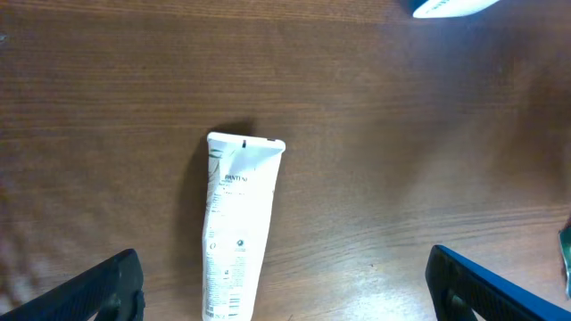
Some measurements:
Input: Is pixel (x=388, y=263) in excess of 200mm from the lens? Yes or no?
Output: yes
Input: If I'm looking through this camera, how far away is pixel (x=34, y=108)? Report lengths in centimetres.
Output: 24.4cm
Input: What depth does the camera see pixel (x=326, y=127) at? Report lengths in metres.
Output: 0.313m
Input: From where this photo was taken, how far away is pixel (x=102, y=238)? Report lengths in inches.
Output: 10.8in
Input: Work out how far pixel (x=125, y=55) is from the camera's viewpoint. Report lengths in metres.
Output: 0.254m
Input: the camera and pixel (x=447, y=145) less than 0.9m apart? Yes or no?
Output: yes
